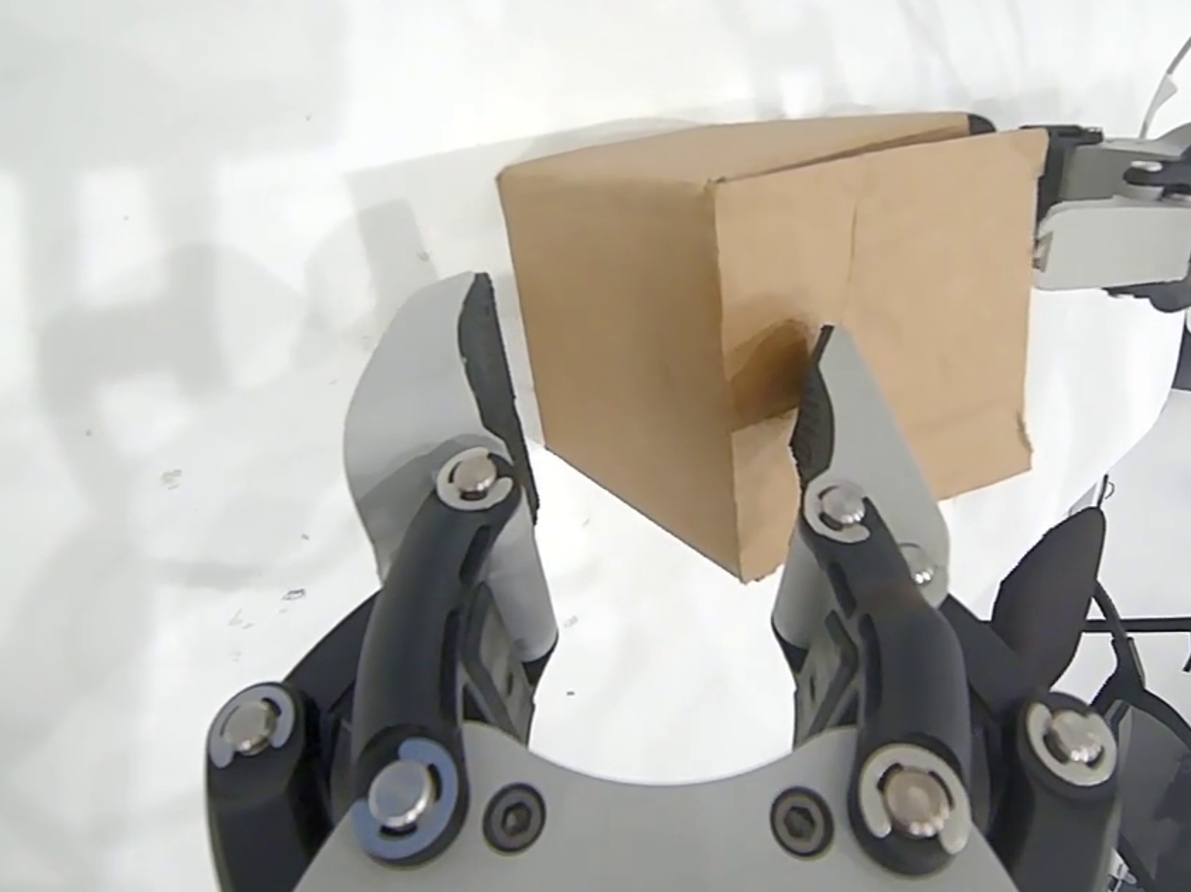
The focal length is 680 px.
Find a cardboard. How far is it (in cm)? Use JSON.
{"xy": [681, 270], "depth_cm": 12.6}
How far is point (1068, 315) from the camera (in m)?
0.409
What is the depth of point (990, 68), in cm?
29.9
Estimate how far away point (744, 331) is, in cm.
12.5
